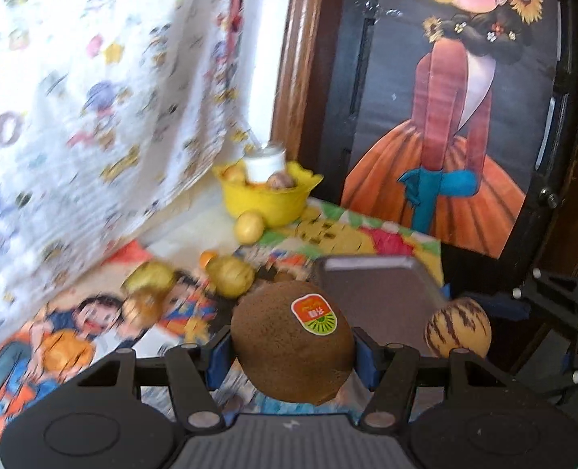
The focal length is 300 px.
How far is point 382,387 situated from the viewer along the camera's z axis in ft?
0.232

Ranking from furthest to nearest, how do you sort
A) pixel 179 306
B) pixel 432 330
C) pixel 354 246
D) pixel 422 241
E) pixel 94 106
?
pixel 422 241 > pixel 354 246 > pixel 179 306 > pixel 94 106 > pixel 432 330

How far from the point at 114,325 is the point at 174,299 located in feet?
0.304

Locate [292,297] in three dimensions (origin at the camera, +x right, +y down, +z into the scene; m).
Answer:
(0.001, 0.027, 0.128)

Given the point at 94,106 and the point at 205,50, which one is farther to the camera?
the point at 205,50

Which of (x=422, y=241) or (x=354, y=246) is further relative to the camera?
(x=422, y=241)

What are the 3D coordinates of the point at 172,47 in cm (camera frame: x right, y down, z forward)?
(-16.4, -27.0, 34.3)

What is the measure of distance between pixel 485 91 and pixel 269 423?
0.962 metres

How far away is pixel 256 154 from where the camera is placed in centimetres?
54.9

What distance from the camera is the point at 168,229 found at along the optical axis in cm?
53.5

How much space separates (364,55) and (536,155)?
61.3 cm

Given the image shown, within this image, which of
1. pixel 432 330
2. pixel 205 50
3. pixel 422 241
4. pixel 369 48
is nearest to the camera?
pixel 432 330

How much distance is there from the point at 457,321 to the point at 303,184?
513 mm

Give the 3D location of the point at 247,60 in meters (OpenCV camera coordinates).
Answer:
(-0.097, -0.409, 0.611)

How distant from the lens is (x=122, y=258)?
42.7cm

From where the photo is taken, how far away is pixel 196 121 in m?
0.480

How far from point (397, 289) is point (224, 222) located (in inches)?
14.07

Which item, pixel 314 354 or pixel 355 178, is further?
pixel 355 178

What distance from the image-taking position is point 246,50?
1.950 ft

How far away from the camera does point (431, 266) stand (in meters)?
0.558

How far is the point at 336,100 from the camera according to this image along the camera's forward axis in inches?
32.54

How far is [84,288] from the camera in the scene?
1.145 feet

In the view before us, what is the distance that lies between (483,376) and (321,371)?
0.063m
